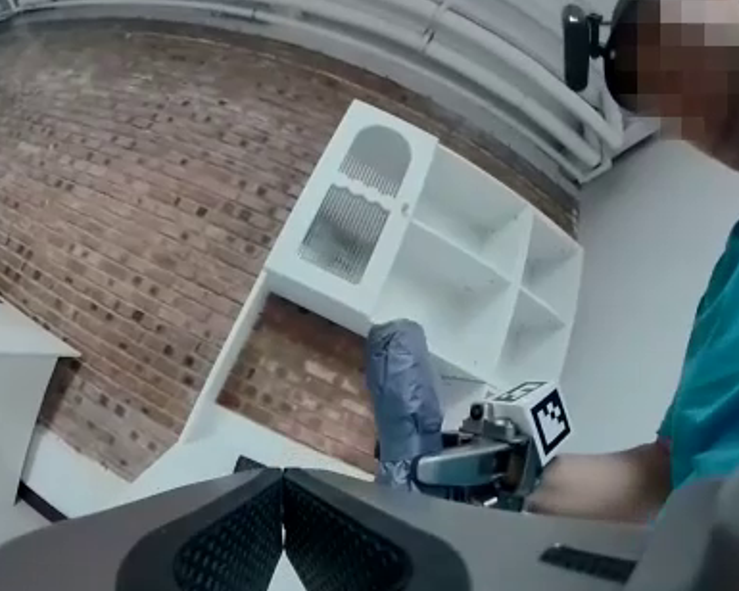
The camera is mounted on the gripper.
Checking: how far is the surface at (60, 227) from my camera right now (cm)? 75.6 cm
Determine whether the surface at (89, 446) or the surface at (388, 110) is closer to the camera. The surface at (89, 446)
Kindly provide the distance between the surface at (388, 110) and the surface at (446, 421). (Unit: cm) 135.3 cm
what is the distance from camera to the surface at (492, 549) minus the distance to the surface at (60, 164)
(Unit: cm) -74.5 cm
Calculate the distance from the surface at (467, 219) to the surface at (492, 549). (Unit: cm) 125.2 cm
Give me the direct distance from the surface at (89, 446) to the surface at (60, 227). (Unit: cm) 92.5 cm
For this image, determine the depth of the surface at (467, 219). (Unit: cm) 119.3 cm
